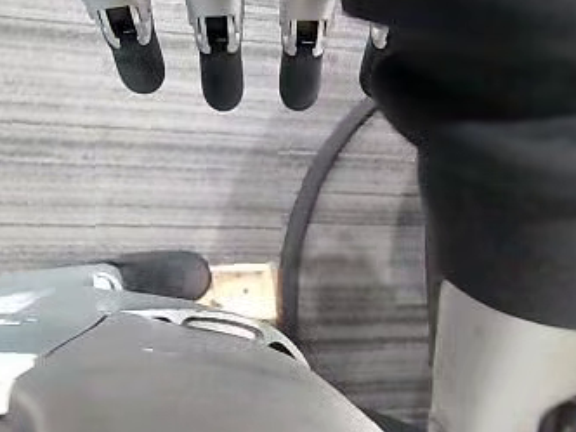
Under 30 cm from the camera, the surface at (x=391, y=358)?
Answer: no
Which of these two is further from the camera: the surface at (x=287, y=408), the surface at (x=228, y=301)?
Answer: the surface at (x=228, y=301)
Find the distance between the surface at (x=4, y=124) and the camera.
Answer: about 57.2 cm
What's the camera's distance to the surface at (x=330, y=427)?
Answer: about 9.8 cm
